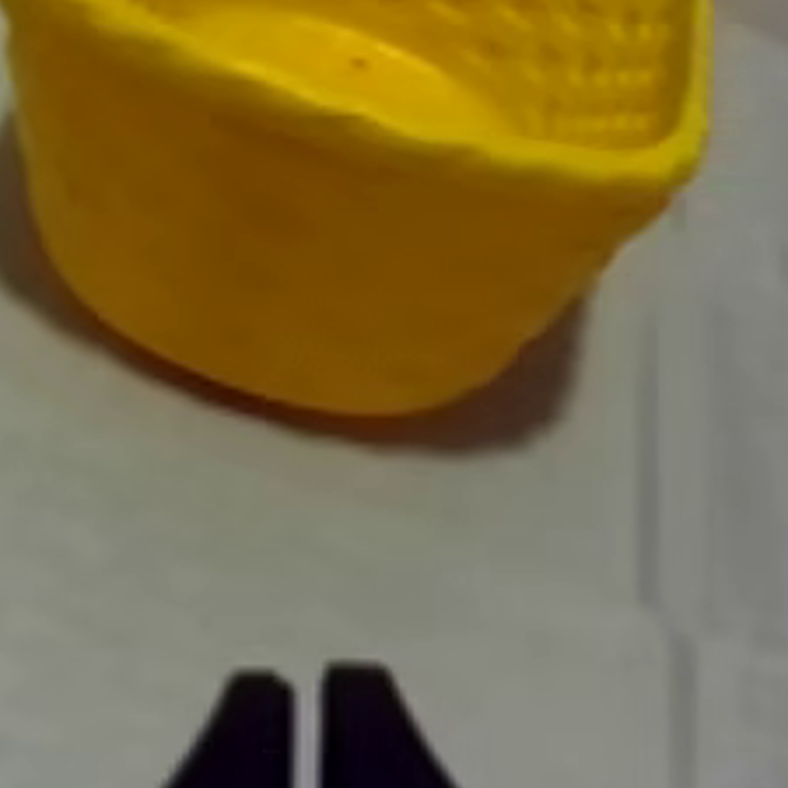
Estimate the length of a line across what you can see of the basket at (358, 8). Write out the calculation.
Actual size: about 17.3 cm
Edges: (19, 108), (705, 108)
Size in pixels = 705 - 19 = 686 px
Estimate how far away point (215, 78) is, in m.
0.27
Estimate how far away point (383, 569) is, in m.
0.34
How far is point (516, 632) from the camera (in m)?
0.34
